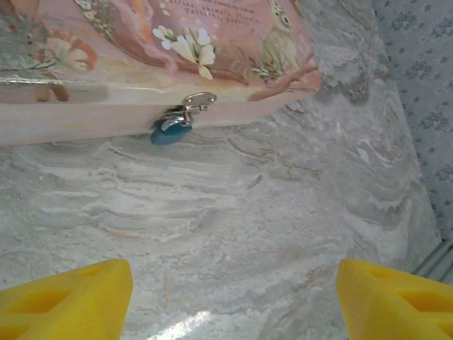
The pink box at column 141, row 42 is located 4 inches from the end effector's fingertips.
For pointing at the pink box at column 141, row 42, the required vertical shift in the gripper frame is up.
